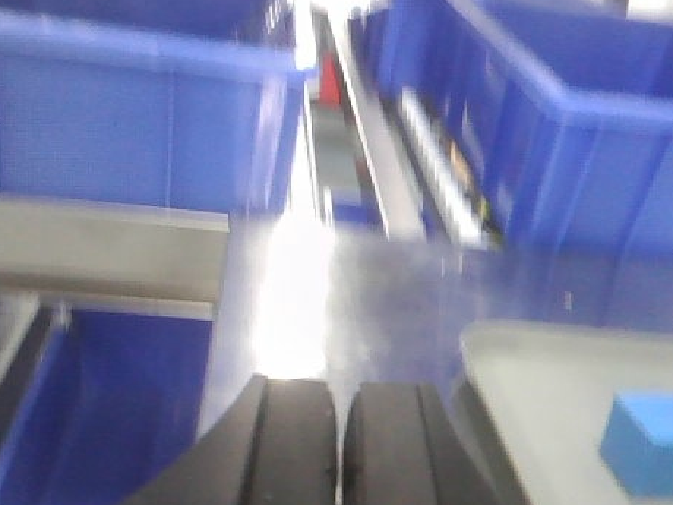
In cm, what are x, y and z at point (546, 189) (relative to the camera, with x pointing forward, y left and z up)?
(63.2, -18.1, 5.4)

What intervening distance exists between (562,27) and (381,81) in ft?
0.82

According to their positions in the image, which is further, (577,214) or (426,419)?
(577,214)

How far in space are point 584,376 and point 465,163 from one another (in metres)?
0.44

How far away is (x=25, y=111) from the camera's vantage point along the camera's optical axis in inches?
22.22

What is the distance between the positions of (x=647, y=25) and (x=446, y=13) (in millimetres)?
273

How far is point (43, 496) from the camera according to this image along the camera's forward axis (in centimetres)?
95.2

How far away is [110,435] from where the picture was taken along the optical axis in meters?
1.08

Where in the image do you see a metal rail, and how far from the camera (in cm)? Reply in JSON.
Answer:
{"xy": [51, 248], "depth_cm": 61.6}

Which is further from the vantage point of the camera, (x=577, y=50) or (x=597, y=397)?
(x=577, y=50)

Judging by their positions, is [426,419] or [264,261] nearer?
[426,419]

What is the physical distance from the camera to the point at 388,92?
1.03m

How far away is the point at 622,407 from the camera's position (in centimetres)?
34.8

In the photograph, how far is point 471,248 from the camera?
24.41 inches

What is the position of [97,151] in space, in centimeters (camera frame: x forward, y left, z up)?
(58.6, 19.2, 8.1)

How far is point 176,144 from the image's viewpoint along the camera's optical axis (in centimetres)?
58.6

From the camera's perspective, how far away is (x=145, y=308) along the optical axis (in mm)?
659

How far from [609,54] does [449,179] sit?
1.191 feet
